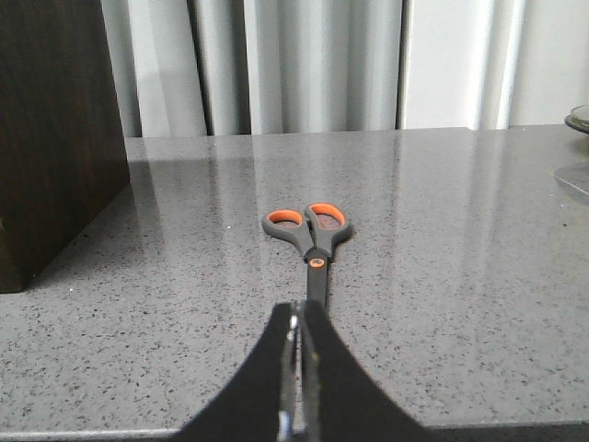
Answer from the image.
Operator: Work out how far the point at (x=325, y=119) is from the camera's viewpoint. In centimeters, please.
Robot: around 77.1 centimetres
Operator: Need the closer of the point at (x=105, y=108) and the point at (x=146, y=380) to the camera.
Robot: the point at (x=146, y=380)
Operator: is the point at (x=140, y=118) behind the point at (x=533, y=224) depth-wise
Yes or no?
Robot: yes
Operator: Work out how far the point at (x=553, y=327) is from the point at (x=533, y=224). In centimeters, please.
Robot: around 16.4 centimetres
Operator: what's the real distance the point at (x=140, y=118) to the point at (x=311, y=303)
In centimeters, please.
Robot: around 74.0 centimetres
